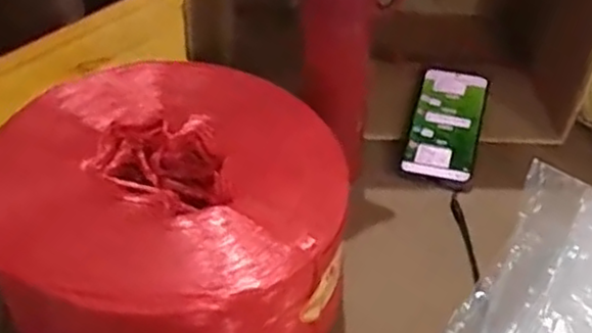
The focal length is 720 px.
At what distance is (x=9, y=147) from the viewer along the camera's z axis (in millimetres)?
589

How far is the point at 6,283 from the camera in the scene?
1.876 feet

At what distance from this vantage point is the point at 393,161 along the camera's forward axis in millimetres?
767

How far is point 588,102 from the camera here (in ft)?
2.448

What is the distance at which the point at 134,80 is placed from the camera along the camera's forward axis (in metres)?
0.647

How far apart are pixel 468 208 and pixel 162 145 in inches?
11.68

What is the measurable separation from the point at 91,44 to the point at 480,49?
557 millimetres

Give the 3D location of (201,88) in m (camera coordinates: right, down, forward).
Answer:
(-0.080, -0.068, 0.641)

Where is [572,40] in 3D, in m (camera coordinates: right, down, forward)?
(0.306, -0.140, 0.764)

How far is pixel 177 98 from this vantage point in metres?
0.640

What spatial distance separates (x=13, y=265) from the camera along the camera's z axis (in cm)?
57.0

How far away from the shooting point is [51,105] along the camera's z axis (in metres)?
0.624

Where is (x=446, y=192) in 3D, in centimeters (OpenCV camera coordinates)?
(15.3, 2.6, 71.7)

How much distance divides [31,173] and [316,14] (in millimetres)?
258

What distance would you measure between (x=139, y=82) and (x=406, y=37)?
0.558m

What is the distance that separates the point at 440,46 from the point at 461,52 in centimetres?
3.5

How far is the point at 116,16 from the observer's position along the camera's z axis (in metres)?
1.003
